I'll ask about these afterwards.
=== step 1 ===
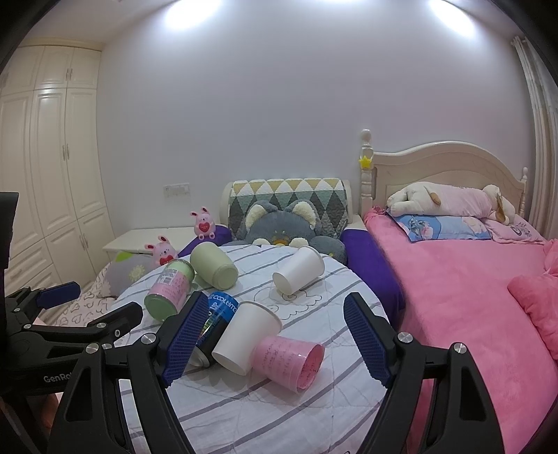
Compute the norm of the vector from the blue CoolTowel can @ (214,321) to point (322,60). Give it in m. 1.394
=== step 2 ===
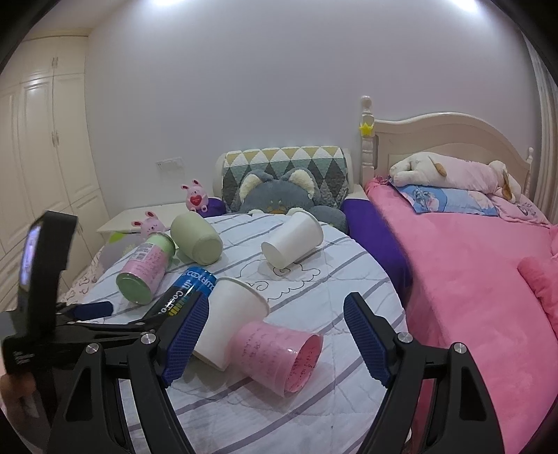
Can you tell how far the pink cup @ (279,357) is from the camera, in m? 0.155
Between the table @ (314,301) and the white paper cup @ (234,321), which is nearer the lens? white paper cup
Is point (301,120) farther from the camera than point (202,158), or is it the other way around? point (202,158)
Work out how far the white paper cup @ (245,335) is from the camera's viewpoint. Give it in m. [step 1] 0.247
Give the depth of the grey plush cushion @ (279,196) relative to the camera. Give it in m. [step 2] 0.955
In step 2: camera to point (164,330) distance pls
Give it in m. 0.080
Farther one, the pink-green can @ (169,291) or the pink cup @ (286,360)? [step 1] pink-green can
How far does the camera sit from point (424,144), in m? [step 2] 0.958
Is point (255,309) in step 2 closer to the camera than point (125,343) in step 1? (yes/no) yes
